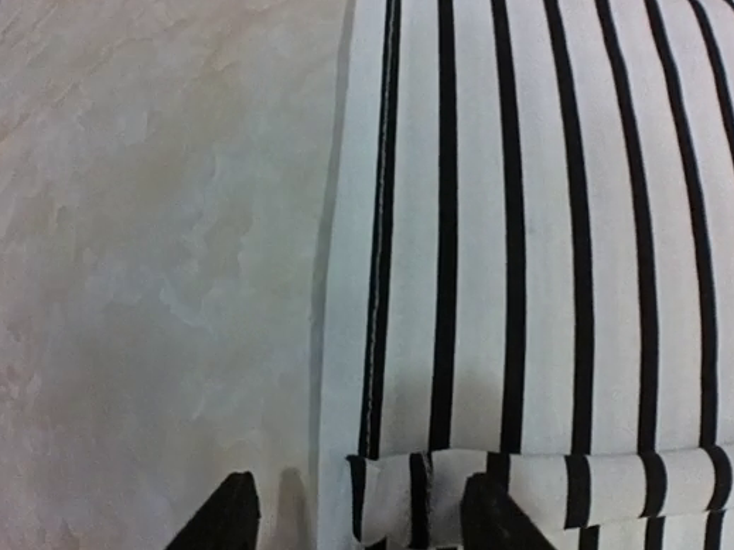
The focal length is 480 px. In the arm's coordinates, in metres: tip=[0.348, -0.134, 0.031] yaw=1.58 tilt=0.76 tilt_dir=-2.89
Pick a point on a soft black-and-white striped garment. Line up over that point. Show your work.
Soft black-and-white striped garment: pixel (570, 272)
Going straight down, the gripper lands at: (377, 483)
Error right in the picture ≈ 0.052 m
Error up in the picture ≈ 0.054 m
Picture right, in the arm's axes = (cos(yaw), sin(yaw)) = (cos(1.58), sin(1.58)) = (-0.009, 1.000)
Picture up, in the arm's axes = (-sin(yaw), cos(yaw)) = (-1.000, -0.009)
Move = error right × picture right + error up × picture up = 0.052 × (-0.009, 1.000) + 0.054 × (-1.000, -0.009) = (-0.054, 0.052) m
Goal = tip + move = (0.348, -0.134) + (-0.054, 0.052) = (0.294, -0.082) m
Length of the move = √((-0.054)² + 0.052²) = 0.075 m
Lined up already (within 0.02 m)? 0.075 ≥ 0.02, so no
